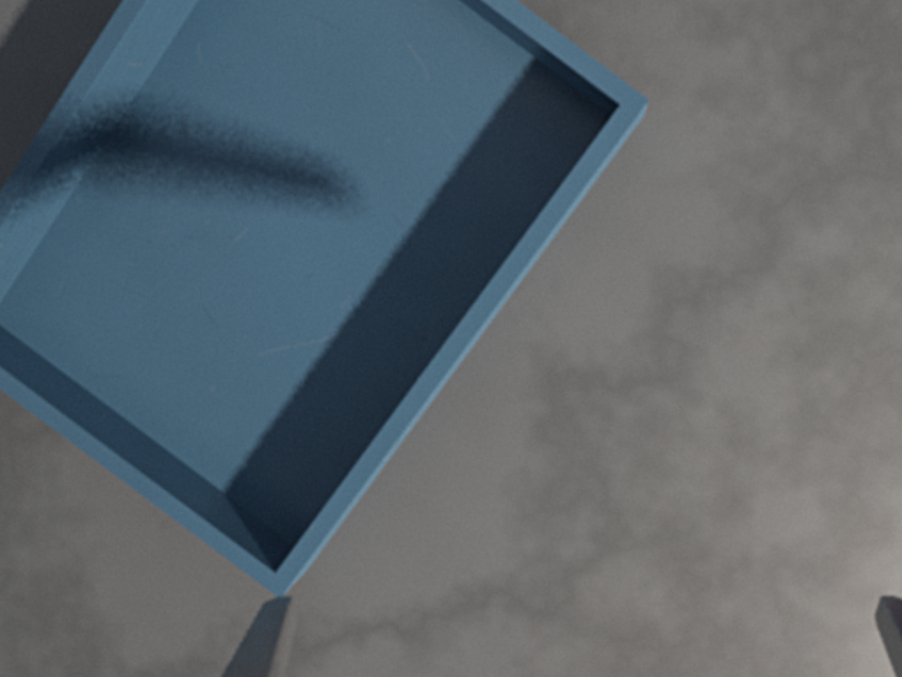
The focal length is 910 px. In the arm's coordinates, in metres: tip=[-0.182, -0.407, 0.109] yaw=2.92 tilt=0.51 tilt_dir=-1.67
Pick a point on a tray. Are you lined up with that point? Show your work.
Tray: at (277, 227)
Going straight down, the gripper lands at: (585, 467)
Gap right in the image ≈ -0.085 m
Gap up in the image ≈ 0.066 m
Image right, in the arm's axes = (cos(yaw), sin(yaw)) = (cos(2.92), sin(2.92)) = (-0.976, 0.220)
Image up, in the arm's axes = (-sin(yaw), cos(yaw)) = (-0.220, -0.976)
Move = gap right * image right + gap up * image up = -0.085 * (-0.976, 0.220) + 0.066 * (-0.220, -0.976) = (0.068, -0.083) m
Target = tip + move = (-0.182, -0.407) + (0.068, -0.083) = (-0.114, -0.490) m
Length of the move = sqrt(0.068^2 + (-0.083)^2) = 0.107 m
Lined up (within 0.02 m)? 0.107 >= 0.02, so no
